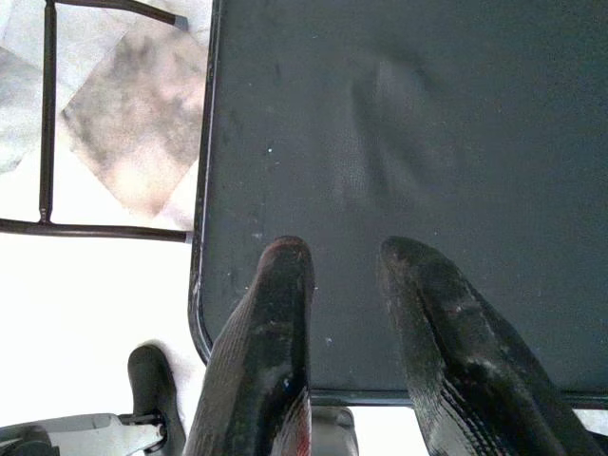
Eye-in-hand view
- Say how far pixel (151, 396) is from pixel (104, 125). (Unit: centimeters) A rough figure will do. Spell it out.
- Fifty-three centimetres
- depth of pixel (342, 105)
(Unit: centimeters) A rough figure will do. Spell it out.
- Thirty centimetres
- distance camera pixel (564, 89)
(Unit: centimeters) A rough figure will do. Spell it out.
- Thirty centimetres
